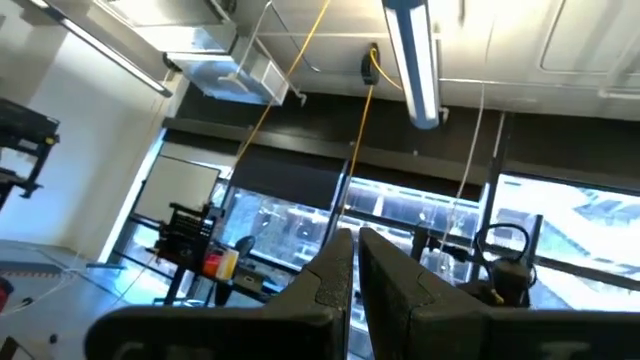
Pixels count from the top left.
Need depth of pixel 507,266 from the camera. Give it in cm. Roughly 57 cm
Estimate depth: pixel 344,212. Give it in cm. Roughly 365 cm
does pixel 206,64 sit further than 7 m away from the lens No
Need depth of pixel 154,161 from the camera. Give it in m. Roughly 4.71 m
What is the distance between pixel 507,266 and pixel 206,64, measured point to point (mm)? Roughly 3825 mm
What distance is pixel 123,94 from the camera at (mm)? Roughly 4302 mm
